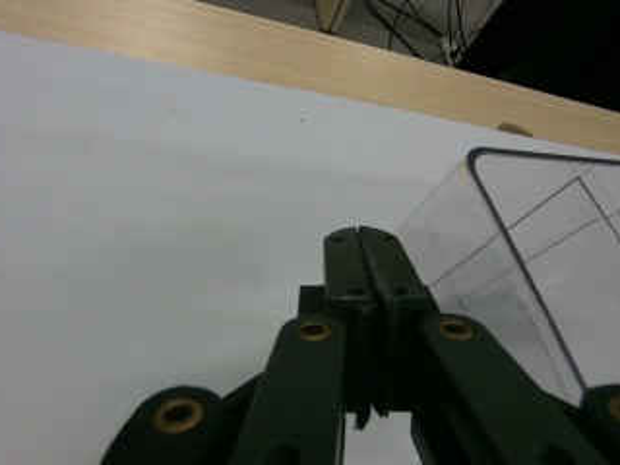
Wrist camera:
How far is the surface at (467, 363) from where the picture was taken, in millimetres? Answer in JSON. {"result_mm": 62}
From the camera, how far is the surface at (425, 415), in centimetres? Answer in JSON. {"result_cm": 7.2}
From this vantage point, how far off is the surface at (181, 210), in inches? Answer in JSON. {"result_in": 6.8}
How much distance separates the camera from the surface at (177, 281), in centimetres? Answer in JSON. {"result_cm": 15.5}
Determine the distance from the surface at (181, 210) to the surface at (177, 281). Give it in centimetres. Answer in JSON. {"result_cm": 3.2}
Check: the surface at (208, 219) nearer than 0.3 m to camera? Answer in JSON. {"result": true}
